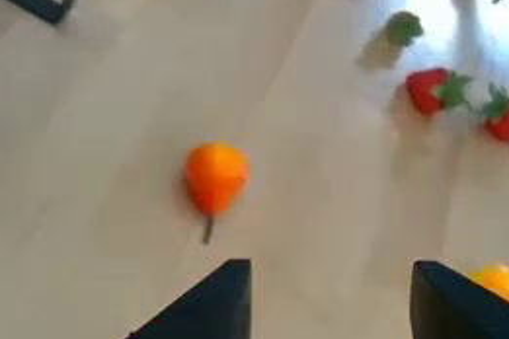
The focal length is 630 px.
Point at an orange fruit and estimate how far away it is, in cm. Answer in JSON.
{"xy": [215, 172], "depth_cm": 31.7}
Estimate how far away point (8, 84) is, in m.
0.322
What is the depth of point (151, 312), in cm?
29.0
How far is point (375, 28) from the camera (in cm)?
48.9
